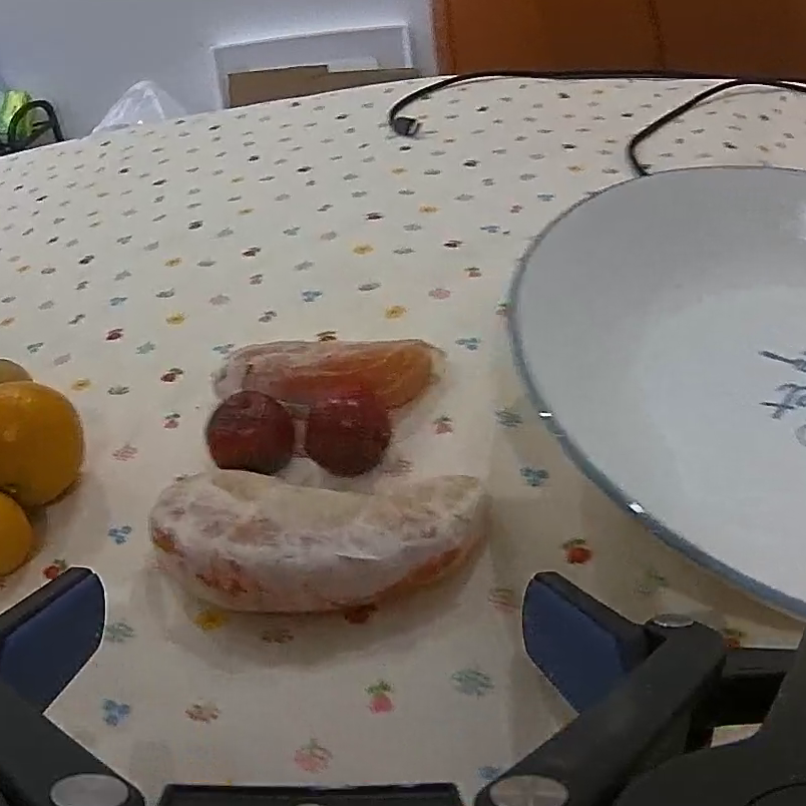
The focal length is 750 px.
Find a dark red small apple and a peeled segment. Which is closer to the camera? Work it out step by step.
Dark red small apple: pixel (253, 427), depth ≈ 21.4 cm
Peeled segment: pixel (248, 540), depth ≈ 17.4 cm
Comparison: 17.4 < 21.4
Closer: peeled segment
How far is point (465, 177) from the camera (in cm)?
35.7
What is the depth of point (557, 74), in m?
0.463
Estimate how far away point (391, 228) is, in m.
0.323
